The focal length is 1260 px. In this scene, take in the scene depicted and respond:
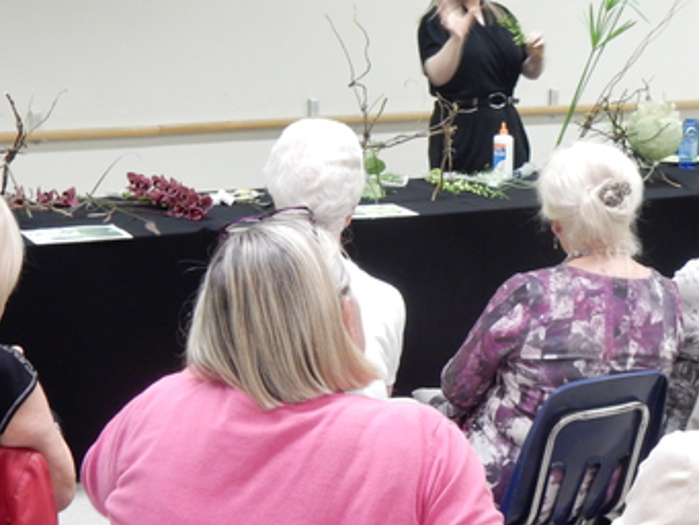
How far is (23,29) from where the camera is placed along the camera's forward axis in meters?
5.29

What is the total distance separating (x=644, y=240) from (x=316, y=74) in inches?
86.9

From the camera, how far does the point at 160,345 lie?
3628 mm

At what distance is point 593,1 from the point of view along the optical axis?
633 centimetres

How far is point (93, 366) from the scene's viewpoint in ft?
11.6

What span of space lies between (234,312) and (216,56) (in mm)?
4304

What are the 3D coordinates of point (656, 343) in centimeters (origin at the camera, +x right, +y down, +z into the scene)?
(63, 17, 255)

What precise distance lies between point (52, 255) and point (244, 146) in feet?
8.22

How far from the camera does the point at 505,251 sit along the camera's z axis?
3919 millimetres

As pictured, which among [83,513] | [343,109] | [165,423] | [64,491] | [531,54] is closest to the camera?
[165,423]

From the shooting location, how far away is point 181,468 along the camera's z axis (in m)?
1.43

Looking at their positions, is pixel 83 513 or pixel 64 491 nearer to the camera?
pixel 64 491

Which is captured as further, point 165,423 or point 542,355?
point 542,355

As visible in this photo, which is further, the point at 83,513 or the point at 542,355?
the point at 83,513

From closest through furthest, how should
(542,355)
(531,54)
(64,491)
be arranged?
(64,491), (542,355), (531,54)

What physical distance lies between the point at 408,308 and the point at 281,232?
2392 mm

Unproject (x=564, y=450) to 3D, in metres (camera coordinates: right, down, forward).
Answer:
(0.41, 0.36, 2.35)

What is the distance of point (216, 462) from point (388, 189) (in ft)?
9.31

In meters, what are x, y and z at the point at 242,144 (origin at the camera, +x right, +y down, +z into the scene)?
(-0.48, -0.54, 5.79)

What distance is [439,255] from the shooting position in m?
3.84

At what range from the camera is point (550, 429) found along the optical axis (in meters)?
2.29

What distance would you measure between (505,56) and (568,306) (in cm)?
227

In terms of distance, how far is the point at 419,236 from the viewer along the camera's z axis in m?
3.79
